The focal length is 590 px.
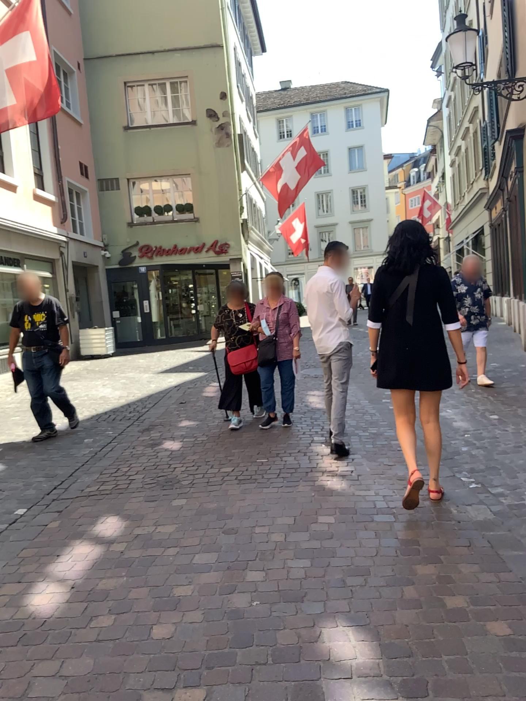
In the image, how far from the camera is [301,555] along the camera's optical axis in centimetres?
294

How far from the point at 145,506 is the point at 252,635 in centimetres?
170

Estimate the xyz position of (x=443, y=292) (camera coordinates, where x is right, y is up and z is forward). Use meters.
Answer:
(1.07, 0.33, 3.49)

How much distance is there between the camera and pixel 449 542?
3.01m

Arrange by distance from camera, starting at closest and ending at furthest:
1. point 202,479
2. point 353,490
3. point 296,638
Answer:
point 296,638 → point 353,490 → point 202,479

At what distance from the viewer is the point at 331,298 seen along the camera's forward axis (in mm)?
4844

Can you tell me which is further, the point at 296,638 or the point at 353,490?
the point at 353,490

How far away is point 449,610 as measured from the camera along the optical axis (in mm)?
2379

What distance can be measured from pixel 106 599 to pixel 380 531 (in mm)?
1460

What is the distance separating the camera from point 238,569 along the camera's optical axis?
2828 millimetres

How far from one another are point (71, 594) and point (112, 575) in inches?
8.5

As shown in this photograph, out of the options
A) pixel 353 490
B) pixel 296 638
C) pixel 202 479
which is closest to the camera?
pixel 296 638

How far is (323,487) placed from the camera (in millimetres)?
3936

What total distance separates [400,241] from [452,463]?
5.99 ft

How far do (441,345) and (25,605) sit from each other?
2.59m

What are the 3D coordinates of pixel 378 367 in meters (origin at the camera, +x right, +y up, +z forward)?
(0.71, -0.12, 3.64)

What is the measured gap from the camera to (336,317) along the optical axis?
191 inches

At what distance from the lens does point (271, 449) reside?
4980 mm

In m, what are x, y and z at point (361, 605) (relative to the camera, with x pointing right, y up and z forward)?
(0.41, -1.08, 2.45)

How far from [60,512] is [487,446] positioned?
3190 mm

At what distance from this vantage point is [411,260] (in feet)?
11.2

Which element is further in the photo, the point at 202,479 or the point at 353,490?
the point at 202,479
